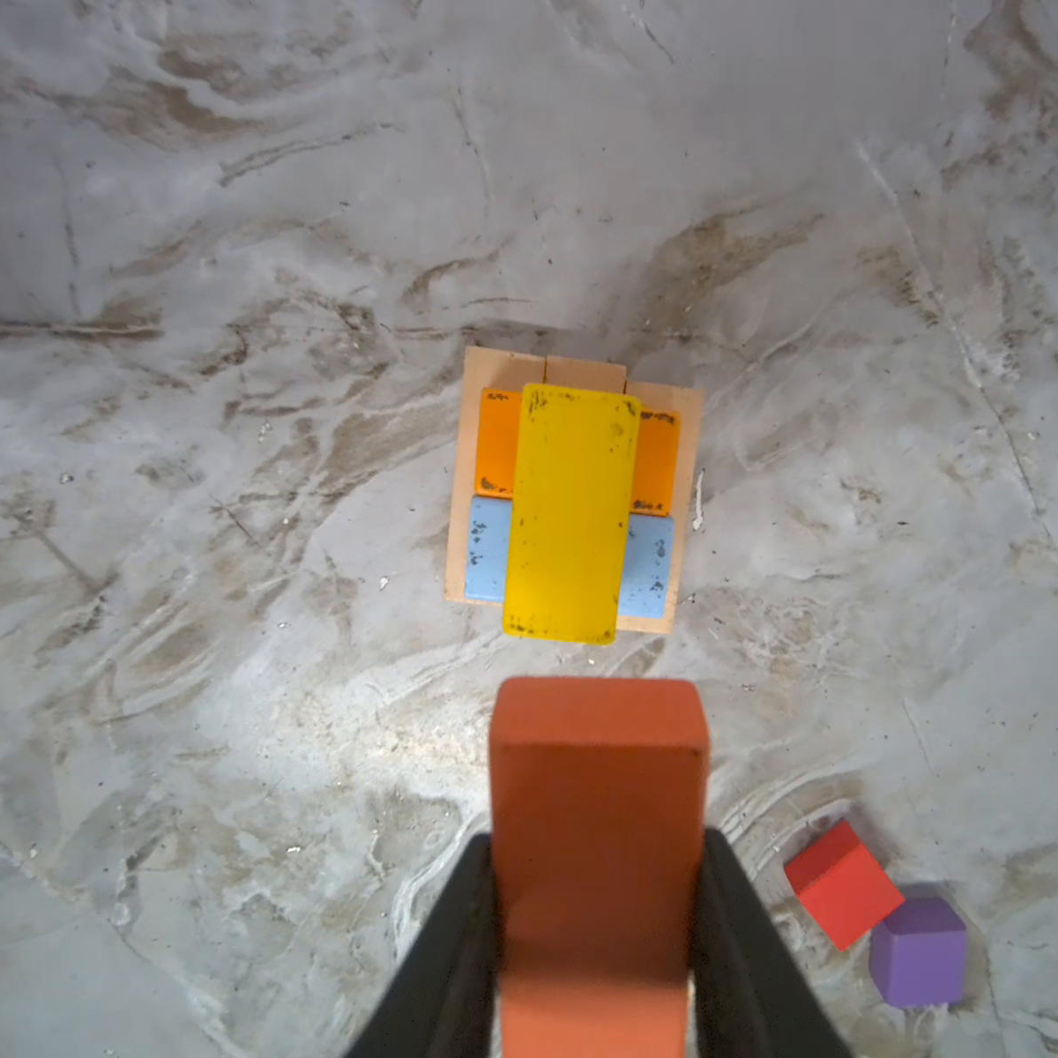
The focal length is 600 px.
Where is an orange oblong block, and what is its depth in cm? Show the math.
Location: (600, 747)
Edge pixels: (494, 868), (697, 868)
Span in the image = 697 - 494 = 203 px
Real span ≈ 2.8 cm
Depth = focal length · real span / span in the image = 600 · 2.8 / 203 = 8.3 cm
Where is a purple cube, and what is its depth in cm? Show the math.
Location: (918, 945)
Edge pixels: (870, 952), (965, 952)
Span in the image = 965 - 870 = 95 px
Real span ≈ 3.4 cm
Depth = focal length · real span / span in the image = 600 · 3.4 / 95 = 21.5 cm
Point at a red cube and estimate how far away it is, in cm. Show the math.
Location: (835, 875)
Edge pixels: (809, 912), (875, 860)
Span in the image = √((875 - 809)² + (912 - 860)²) = 84 px
Real span ≈ 3.0 cm
Depth = focal length · real span / span in the image = 600 · 3.0 / 84 = 21.4 cm
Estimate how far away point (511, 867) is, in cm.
8.3
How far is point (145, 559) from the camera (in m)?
0.196
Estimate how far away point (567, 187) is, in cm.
18.6
